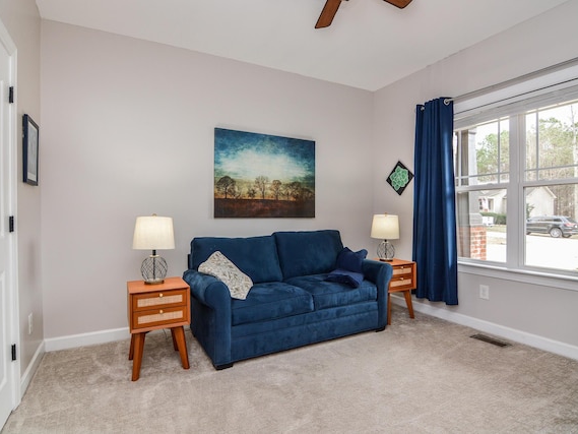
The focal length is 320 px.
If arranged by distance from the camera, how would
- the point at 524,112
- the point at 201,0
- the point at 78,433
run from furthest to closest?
the point at 524,112, the point at 201,0, the point at 78,433

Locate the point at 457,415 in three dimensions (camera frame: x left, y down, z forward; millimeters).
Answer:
(-950, 1120, 1867)

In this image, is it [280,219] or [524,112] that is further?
[280,219]

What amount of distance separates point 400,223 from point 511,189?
1241 mm

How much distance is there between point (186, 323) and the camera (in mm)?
2382

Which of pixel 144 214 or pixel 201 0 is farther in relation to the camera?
pixel 144 214

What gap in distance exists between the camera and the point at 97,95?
2.84 metres

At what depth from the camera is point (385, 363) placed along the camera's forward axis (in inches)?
98.8

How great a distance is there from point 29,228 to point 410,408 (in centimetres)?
284

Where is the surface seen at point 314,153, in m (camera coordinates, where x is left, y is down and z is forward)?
(-0.30, -0.76, 3.95)

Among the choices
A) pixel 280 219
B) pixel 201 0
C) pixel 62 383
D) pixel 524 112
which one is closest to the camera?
pixel 62 383

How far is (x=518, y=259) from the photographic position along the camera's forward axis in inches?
121

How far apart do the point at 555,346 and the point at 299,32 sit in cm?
344

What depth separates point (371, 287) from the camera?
3.14m

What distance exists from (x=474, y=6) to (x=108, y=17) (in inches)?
118

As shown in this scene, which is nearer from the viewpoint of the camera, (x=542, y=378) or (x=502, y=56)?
(x=542, y=378)

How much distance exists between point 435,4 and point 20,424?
154 inches

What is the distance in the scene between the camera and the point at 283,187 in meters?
3.75

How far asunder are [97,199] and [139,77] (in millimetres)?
1203

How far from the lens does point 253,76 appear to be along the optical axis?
11.7 feet

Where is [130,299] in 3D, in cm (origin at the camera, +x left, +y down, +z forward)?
(110, 57, 222)

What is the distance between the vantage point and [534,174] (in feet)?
9.69

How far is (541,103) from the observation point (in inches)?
111
